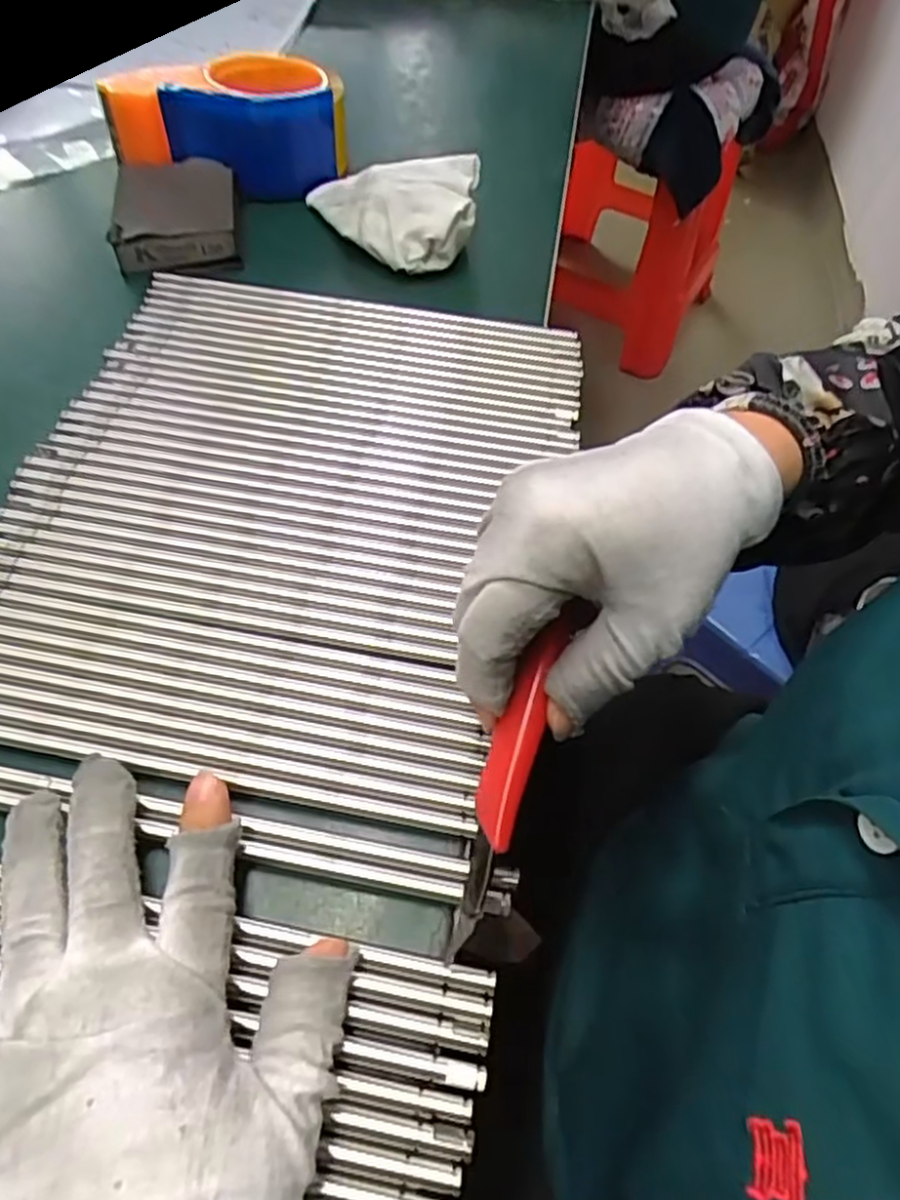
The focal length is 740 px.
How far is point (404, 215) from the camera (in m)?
0.431
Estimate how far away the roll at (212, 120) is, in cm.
47.9
